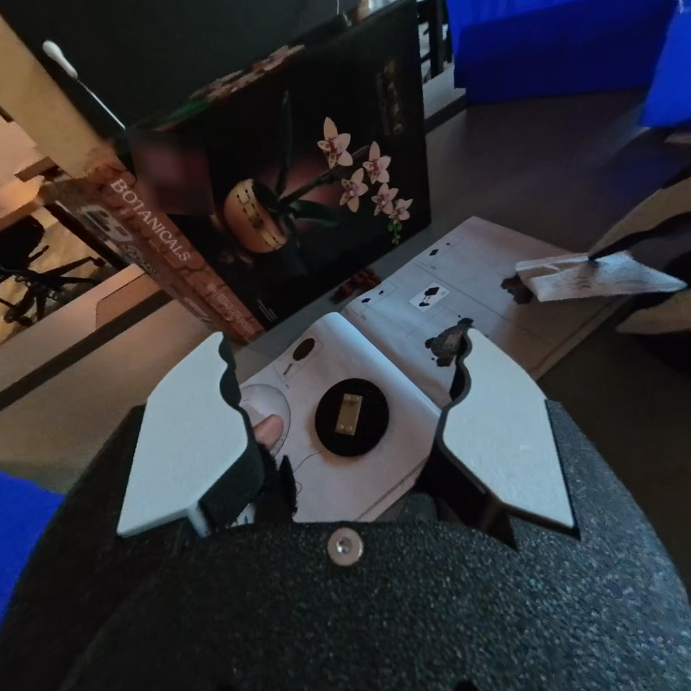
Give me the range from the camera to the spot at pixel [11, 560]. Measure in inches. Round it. Maybe 7 inches.
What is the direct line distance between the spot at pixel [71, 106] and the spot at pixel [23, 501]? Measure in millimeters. 312 millimeters
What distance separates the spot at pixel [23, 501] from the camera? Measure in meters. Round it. Around 0.21 meters.
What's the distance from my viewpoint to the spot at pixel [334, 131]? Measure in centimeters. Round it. The camera is 23 centimeters from the spot at pixel [334, 131].
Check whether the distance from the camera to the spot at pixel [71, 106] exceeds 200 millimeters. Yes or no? yes
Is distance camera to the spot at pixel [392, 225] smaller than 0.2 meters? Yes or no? no
